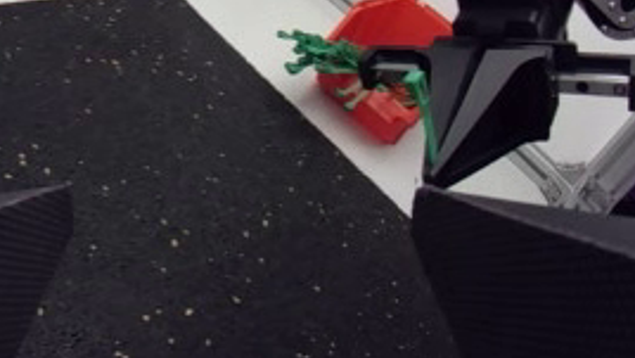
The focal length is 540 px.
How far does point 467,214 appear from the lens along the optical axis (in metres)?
0.09

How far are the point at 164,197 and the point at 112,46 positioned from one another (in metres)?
0.19

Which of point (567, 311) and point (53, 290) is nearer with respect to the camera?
point (567, 311)

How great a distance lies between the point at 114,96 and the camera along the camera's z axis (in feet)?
1.51

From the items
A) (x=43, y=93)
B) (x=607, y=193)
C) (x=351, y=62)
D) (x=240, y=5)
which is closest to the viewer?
(x=43, y=93)

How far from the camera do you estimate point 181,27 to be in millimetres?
595

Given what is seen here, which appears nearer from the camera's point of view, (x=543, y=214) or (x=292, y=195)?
(x=543, y=214)

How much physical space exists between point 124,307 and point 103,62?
0.848 feet

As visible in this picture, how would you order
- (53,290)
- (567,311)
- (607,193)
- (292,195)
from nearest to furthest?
(567,311) → (53,290) → (292,195) → (607,193)

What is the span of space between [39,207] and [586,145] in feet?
2.91

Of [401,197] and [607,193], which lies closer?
[401,197]

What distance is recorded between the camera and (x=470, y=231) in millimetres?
89

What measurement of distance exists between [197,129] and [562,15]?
0.34m

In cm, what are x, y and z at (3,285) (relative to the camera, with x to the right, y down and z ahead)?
(-5.0, 2.0, 7.6)

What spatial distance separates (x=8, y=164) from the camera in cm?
35.2

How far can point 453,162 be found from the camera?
0.22 metres

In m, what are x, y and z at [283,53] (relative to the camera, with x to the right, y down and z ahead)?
(-0.045, -0.167, 0.702)

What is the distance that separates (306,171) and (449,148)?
326 millimetres

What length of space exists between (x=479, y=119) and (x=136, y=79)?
371 mm

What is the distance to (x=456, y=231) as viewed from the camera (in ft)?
0.31

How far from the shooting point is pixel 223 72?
58.1cm

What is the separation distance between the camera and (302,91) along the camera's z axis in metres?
0.67

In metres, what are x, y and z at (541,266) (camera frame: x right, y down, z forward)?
(0.031, 0.013, 0.071)
